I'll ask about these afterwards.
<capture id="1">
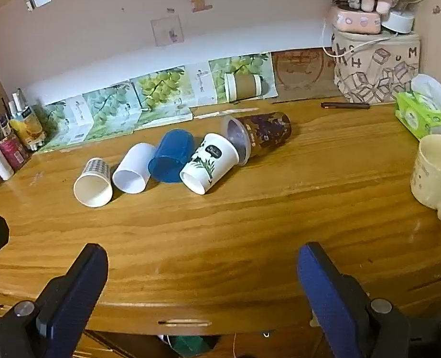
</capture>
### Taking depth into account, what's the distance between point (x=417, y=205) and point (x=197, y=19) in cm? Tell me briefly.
Roughly 60.0 centimeters.

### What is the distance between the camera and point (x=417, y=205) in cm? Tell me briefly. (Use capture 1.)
Its depth is about 38.5 centimeters.

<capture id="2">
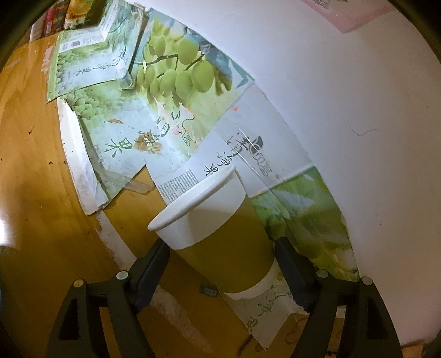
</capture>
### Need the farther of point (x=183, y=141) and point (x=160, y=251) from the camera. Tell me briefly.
Point (x=183, y=141) is deeper.

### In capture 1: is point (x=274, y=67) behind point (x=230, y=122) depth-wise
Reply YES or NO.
YES

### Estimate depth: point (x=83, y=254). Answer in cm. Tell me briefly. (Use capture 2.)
Approximately 8.6 centimeters.

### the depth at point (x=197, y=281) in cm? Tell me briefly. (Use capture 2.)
I'd say 12.8 centimeters.

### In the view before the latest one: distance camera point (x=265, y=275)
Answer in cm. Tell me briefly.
Roughly 36.4 centimeters from the viewpoint.

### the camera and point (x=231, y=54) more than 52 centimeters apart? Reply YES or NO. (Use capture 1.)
YES

